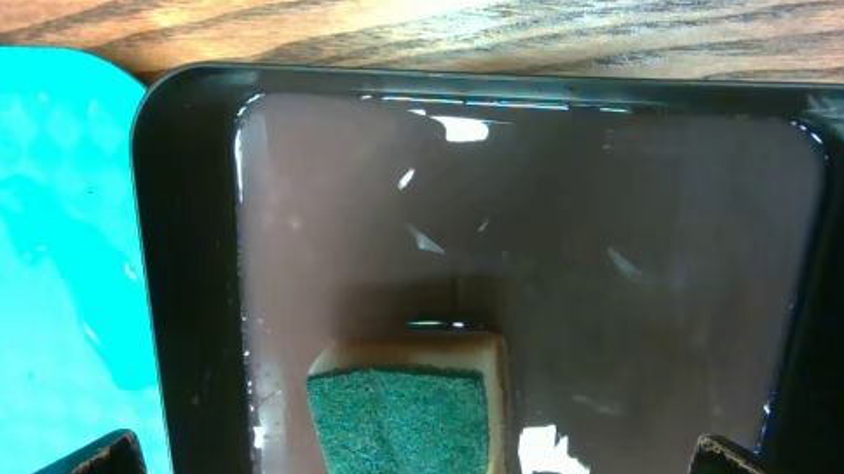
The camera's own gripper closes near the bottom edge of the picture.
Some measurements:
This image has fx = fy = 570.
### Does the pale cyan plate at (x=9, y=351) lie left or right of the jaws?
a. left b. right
a.

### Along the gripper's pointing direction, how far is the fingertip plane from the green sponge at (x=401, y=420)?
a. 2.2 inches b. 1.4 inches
a.

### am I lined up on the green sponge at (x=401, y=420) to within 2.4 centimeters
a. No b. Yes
a.

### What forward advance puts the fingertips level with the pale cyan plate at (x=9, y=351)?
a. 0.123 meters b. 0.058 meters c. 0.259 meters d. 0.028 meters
a.

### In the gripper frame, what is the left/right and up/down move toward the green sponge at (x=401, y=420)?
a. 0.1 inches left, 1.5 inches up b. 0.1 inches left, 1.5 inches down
b.

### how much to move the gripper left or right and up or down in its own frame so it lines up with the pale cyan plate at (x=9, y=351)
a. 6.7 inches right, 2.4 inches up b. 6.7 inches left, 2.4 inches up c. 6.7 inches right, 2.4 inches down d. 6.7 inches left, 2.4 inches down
d.

